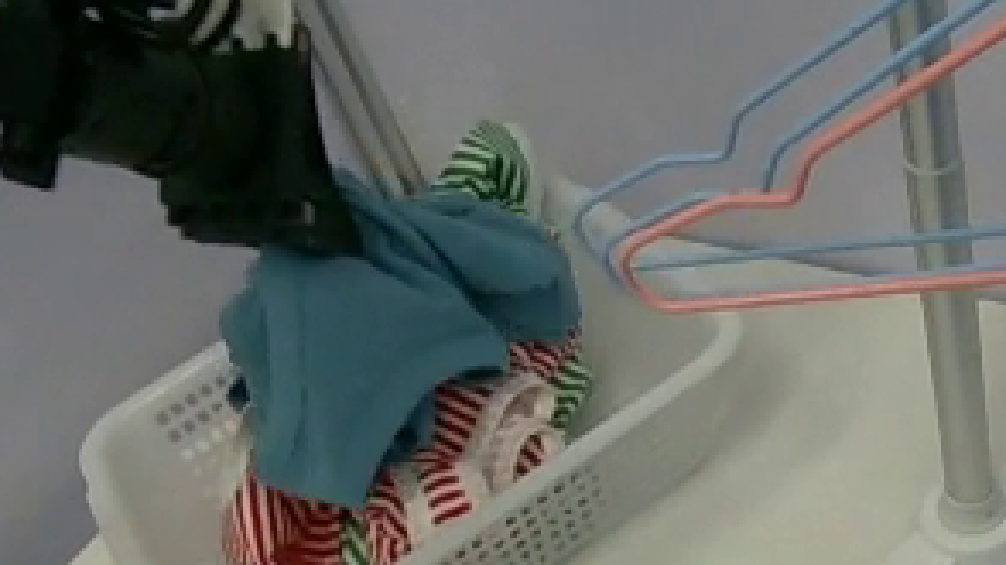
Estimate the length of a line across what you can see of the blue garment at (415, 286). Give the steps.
True size ≈ 18.7 cm
Endpoints: (252, 421), (508, 210)
Size in the image = √((508 - 252)² + (421 - 210)²) = 332 px
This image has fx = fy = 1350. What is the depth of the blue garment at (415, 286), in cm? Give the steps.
Depth = focal length · true size / size in the image = 1350 · 18.7 / 332 = 76.0 cm
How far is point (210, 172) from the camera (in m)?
0.602
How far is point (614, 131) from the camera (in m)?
0.927
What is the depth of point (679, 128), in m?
0.888
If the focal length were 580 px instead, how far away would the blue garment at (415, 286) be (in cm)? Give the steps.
Depth = focal length · true size / size in the image = 580 · 18.7 / 332 = 32.7 cm
